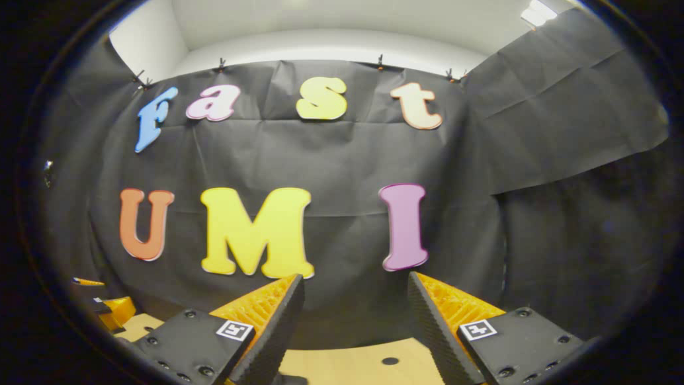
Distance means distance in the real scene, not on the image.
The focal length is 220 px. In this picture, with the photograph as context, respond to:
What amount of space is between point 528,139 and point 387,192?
0.60 metres

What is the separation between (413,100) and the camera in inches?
31.49

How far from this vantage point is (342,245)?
0.61 m

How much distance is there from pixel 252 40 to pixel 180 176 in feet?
5.25

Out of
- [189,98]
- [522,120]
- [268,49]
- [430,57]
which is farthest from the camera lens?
[430,57]

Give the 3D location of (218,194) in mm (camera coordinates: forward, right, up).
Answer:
(579, -383, -10)

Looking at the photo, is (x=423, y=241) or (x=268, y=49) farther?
(x=268, y=49)

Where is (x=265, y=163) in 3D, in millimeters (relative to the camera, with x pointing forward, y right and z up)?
(633, -242, 101)

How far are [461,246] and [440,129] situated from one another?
1.763 ft

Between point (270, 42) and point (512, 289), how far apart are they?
2393 mm

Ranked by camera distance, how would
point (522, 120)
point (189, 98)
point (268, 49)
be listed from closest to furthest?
point (522, 120), point (189, 98), point (268, 49)

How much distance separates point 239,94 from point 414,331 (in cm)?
122.9

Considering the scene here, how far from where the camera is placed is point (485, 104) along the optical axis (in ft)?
2.40

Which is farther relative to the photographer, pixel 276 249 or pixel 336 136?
pixel 336 136

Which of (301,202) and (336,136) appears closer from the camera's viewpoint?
(301,202)

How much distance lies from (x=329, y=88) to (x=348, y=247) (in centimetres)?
68.2

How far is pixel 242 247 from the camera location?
55.1 cm

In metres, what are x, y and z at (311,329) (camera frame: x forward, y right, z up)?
(0.529, -0.103, -0.481)

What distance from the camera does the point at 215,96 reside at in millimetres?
671

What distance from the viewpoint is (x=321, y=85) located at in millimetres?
761

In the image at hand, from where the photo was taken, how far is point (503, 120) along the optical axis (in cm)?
64.9

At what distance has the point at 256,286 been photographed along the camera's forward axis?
0.54 metres

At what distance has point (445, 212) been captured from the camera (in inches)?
28.10
